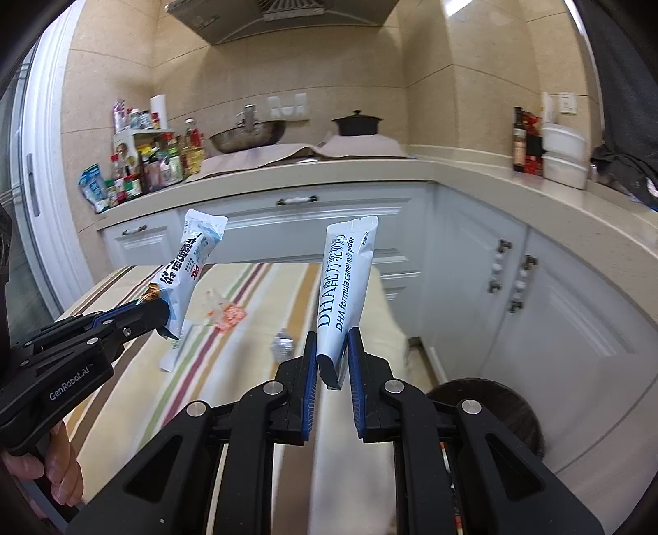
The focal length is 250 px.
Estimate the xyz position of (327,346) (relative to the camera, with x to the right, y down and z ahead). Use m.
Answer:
(-0.002, 0.031, 0.110)

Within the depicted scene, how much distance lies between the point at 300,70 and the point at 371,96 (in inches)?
14.82

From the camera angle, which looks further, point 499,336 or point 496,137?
point 496,137

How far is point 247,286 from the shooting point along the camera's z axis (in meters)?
0.440

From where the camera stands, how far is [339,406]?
225mm

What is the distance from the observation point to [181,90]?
87.2 centimetres

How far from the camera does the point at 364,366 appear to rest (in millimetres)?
89

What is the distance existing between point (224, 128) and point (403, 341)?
49.74 inches

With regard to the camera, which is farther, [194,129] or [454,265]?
[194,129]

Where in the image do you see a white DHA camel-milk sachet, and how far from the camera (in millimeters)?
[343, 288], 136 millimeters

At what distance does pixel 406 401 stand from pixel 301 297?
0.339m

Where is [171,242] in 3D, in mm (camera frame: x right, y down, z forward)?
(-536, -114, 714)

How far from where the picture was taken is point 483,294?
0.513 m

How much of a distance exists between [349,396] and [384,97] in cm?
129.0

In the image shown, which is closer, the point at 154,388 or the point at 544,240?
the point at 154,388

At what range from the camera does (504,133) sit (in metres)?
0.653

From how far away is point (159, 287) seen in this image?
14.0cm

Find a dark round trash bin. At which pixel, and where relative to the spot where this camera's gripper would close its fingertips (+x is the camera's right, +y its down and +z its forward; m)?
(514,411), offset (0.348, 0.222, 0.210)

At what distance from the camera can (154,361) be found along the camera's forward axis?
0.274 m
